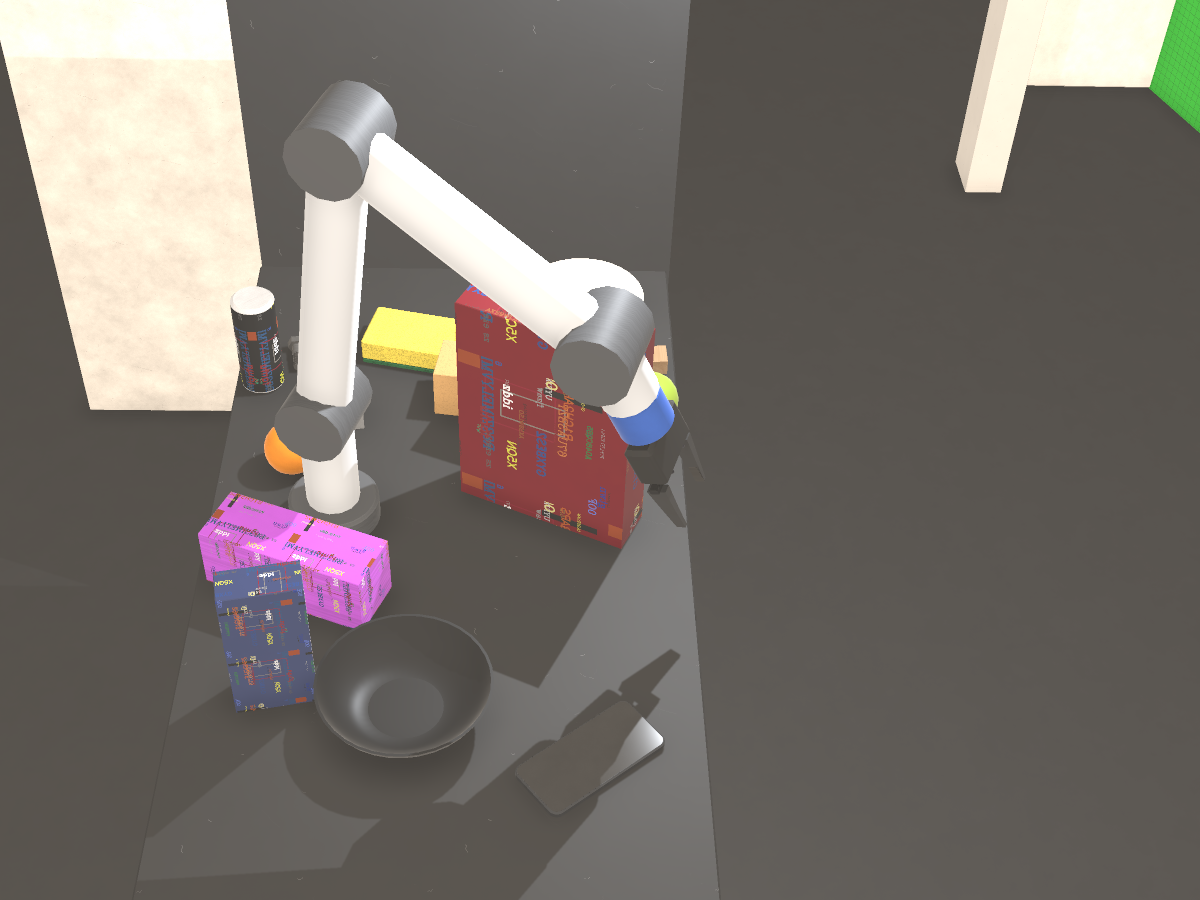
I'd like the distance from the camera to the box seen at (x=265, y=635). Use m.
1.63
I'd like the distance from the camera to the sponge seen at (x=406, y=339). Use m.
2.09
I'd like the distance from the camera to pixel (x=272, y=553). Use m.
1.76
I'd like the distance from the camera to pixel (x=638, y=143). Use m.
2.20
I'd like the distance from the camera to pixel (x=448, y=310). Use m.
2.19
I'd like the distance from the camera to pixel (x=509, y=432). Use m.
1.84
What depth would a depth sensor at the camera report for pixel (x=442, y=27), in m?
2.07
